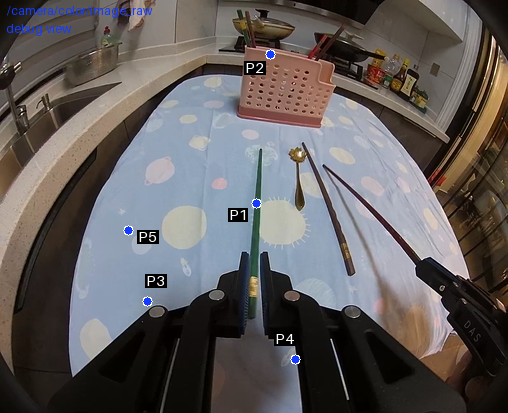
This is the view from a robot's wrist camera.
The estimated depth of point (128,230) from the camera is 18.4 centimetres.
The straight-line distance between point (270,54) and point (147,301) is 38.2 centimetres.
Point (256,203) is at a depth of 23.3 centimetres.
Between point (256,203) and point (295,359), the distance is 17.6 centimetres.
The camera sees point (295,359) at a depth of 13.1 centimetres.
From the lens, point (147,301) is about 14.5 centimetres away.
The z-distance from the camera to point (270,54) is 25.6 centimetres.
